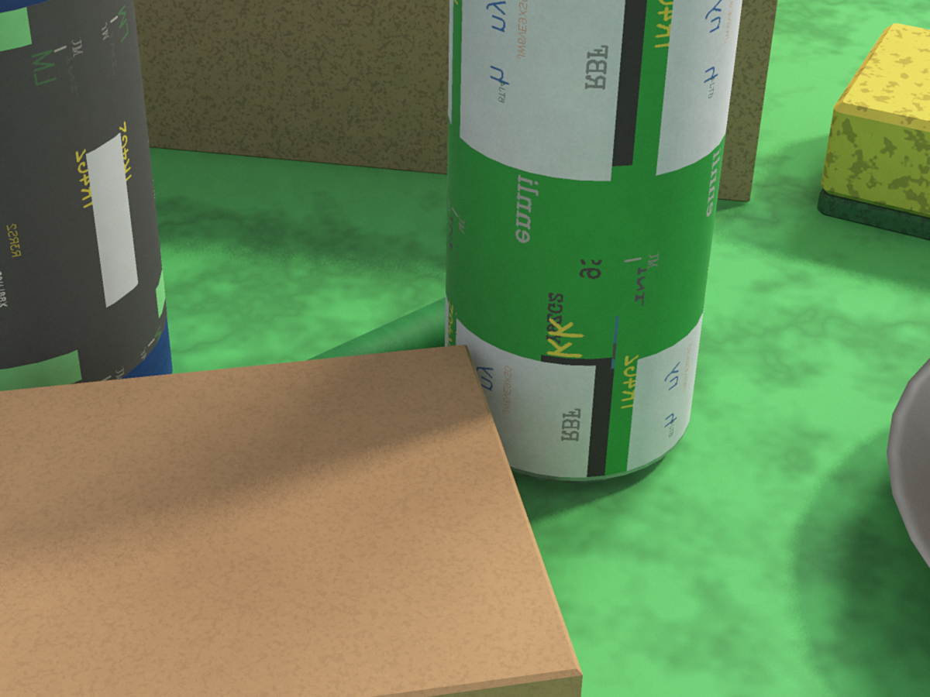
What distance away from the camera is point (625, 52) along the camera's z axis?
0.270 meters

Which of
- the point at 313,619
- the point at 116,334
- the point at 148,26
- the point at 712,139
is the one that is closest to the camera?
the point at 313,619

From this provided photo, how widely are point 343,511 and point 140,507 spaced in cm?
3.5

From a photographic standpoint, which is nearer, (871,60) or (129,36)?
(129,36)

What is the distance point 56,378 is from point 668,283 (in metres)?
0.123

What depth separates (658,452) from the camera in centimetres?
32.8

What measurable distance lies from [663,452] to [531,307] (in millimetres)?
49

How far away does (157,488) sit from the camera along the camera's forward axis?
279 millimetres

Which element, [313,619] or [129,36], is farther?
[129,36]

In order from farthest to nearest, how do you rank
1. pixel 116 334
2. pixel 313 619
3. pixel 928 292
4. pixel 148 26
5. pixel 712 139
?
1. pixel 148 26
2. pixel 928 292
3. pixel 116 334
4. pixel 712 139
5. pixel 313 619

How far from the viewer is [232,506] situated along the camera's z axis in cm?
27.6

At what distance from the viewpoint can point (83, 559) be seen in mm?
264

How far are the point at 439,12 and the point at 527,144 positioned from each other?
13.5 centimetres

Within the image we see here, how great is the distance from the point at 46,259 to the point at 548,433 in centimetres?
10.3

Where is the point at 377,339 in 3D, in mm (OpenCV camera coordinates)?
(-19, -2, 351)

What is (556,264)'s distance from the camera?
29.5cm

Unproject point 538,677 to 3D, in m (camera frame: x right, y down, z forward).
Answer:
(0.011, 0.050, 0.245)

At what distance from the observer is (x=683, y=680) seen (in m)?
0.286

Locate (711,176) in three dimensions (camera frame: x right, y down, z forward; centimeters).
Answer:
(4.6, -3.2, 29.8)

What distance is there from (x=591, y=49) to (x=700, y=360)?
115mm

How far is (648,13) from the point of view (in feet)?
0.875

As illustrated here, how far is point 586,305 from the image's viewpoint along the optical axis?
29.9 cm
